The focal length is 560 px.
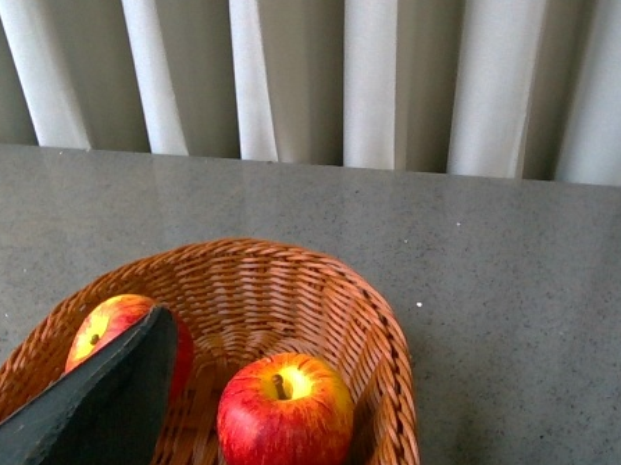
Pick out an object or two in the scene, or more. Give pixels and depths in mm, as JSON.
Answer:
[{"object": "wicker basket", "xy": [379, 342], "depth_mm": 343}]

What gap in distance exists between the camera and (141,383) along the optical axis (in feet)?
0.29

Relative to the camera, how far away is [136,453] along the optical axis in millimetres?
89

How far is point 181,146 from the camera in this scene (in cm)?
71.8

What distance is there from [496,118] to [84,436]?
2.054ft

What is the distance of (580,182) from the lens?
66.4 centimetres

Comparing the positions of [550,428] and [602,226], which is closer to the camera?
[550,428]

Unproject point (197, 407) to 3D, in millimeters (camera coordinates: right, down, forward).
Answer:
(-74, 115, 374)

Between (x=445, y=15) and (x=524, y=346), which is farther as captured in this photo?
(x=445, y=15)

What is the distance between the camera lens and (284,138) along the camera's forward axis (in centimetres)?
67.7

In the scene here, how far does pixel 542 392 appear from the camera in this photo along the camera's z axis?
15.52 inches

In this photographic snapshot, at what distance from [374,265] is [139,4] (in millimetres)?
377

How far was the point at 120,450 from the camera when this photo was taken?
84 millimetres

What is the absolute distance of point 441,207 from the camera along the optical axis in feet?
2.00

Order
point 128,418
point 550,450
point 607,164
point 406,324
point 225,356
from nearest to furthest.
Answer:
1. point 128,418
2. point 550,450
3. point 225,356
4. point 406,324
5. point 607,164

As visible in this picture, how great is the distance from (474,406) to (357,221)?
0.829 feet

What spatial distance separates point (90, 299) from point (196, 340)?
3.25 inches

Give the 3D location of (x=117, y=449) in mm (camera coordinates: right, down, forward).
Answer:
(-28, 31, 83)
